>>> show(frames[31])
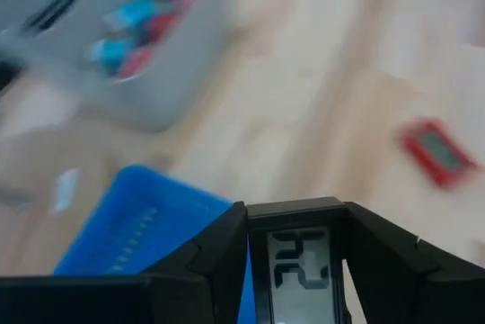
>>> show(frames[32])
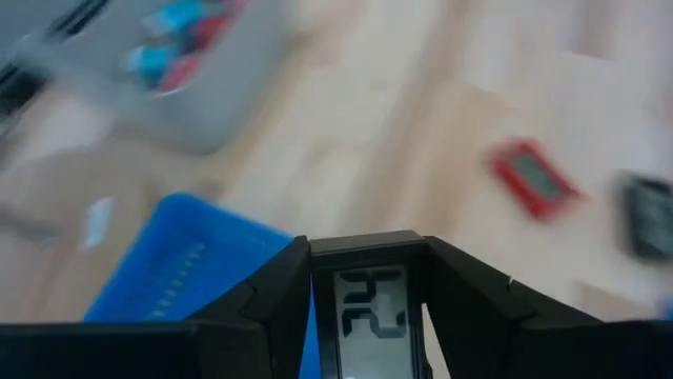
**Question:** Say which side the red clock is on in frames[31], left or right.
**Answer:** Right

